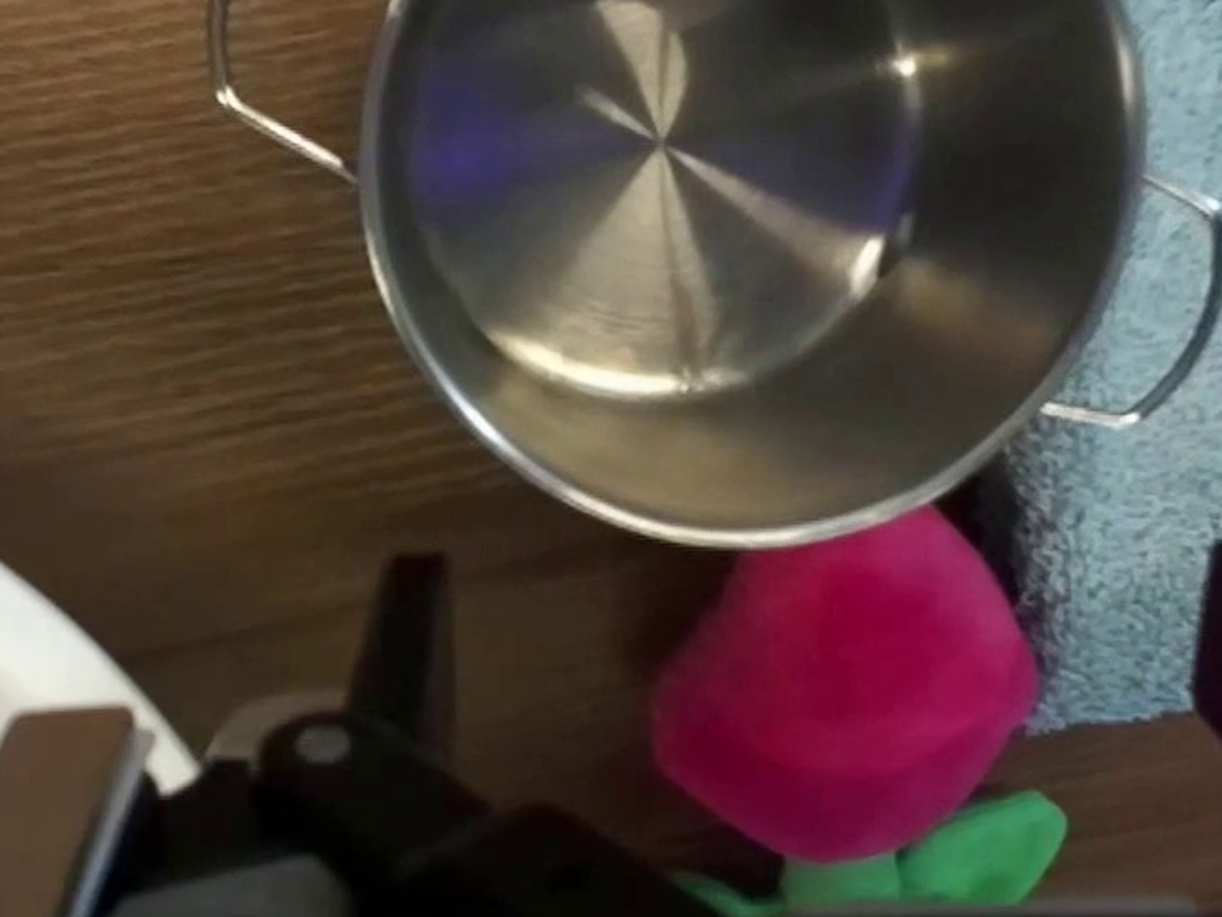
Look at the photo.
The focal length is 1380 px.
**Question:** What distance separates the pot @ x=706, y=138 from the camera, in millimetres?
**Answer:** 228 mm.

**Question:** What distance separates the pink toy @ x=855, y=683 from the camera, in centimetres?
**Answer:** 21.5 cm.

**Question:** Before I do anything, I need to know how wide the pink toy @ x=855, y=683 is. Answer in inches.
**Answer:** 2.2 in.

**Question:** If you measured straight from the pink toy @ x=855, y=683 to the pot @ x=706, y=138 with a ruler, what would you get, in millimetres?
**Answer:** 91 mm.

